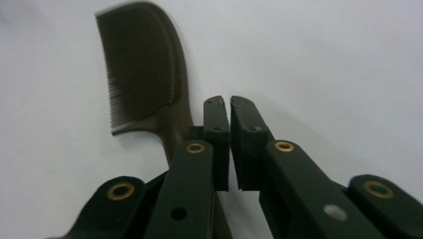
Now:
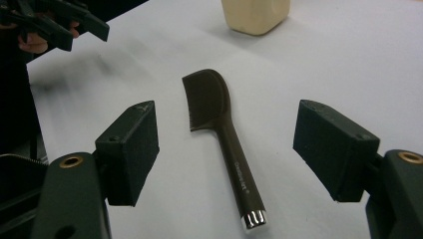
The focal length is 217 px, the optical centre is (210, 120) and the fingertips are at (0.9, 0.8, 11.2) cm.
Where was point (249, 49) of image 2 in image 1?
out of view
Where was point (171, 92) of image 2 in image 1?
[79, 47]
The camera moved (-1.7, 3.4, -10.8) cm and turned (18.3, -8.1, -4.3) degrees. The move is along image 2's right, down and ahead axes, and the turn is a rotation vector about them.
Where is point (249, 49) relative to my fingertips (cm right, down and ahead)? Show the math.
Match in image 1: out of view, so can't triangulate
Depth by eye ≈ 31.2 cm
Right of the camera = (x − centre x) × depth / focal length = (249 − 210) × 31.2 / 217 = 5.6 cm
Down from the camera = (y − centre y) × depth / focal length = (49 − 120) × 31.2 / 217 = -10.2 cm
From the fingertips = (right, down, depth) − fingertips = (5.6, -10.2, 31.2) − (0.9, 0.8, 11.2) = (4.7, -11.0, 20.0) cm
Would closing now pinch that exact spot? no
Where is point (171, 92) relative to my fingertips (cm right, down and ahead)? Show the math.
Match in image 1: (79, 47)
Lens distortion: small
Without the rotation = (79, 47) rotated by (-18.3, 8.1, 4.3) degrees = (126, 114)
Shift in x = 126 − 171 = -45 px
Pixels from centre = 126 − 210 = -84 px
Depth = (focal length × move right − pixels from centre × move ahead) / shift = (217 × (-1.7) − (-84) × (-10.8)) / (-45) = (-368.9 − 907.2) / (-45) = -1276.1 / (-45) = 28.4 cm
Right of the camera = (x − centre x) × depth / focal length = (171 − 210) × 28.4 / 217 = -5.1 cm
Down from the camera = (y − centre y) × depth / focal length = (92 − 120) × 28.4 / 217 = -3.7 cm
From the fingertips = (right, down, depth) − fingertips = (-5.1, -3.7, 28.4) − (0.9, 0.8, 11.2) = (-6.0, -4.5, 17.2) cm
Would closing now pinch that exact spot? no
